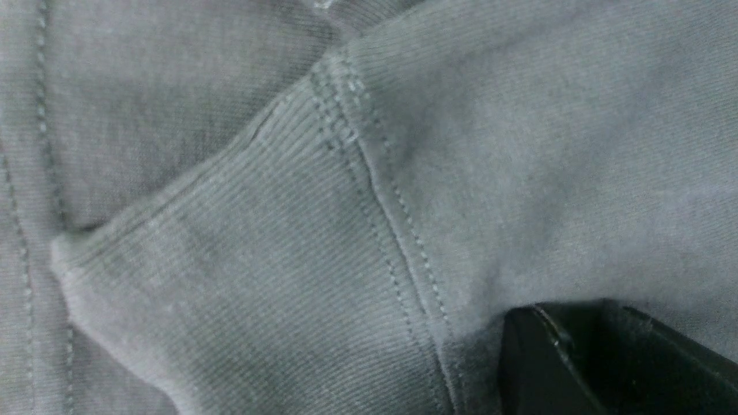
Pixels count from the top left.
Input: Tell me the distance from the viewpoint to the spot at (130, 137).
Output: 8.2 cm
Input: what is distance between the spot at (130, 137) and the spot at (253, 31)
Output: 2.5 cm
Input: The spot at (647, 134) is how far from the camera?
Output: 10.6 cm
